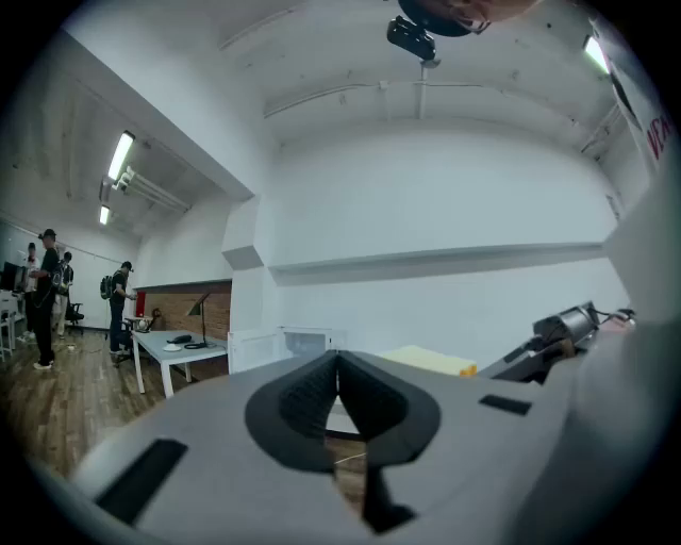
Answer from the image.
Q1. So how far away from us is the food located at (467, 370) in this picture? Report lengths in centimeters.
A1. It's roughly 14.9 cm from the lens.

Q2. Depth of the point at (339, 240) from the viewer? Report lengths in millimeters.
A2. The depth is 1175 mm.

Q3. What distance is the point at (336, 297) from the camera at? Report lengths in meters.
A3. Approximately 1.250 m.

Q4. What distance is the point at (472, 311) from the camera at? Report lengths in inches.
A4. 37.8 in or so.

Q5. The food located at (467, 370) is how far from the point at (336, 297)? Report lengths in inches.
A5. ~44.1 in

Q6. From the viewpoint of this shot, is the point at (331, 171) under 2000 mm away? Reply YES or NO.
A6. YES

